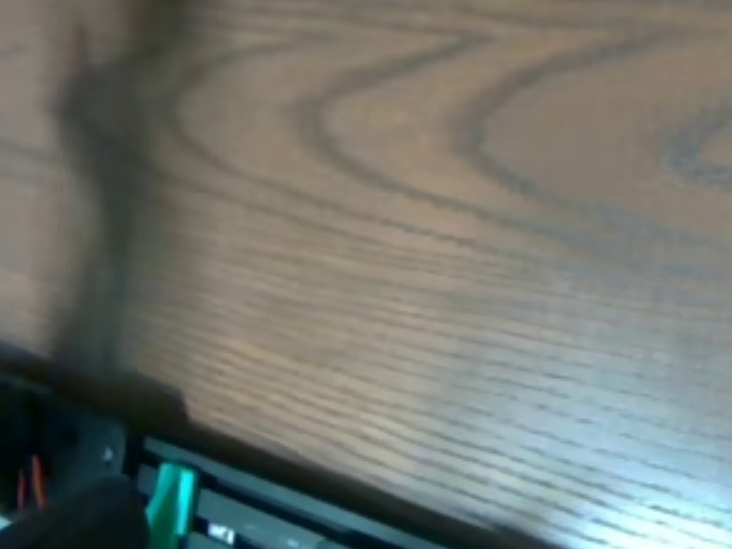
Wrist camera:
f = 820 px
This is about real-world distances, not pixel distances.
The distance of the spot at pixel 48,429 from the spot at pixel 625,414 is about 31.2 centimetres.
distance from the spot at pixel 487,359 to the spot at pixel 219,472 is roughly 14.1 centimetres
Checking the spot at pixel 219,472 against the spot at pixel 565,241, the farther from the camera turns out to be the spot at pixel 219,472.
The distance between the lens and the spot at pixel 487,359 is 33.2 centimetres.
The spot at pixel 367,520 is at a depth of 33.9 centimetres.
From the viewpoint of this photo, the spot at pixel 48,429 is 46.7 centimetres away.
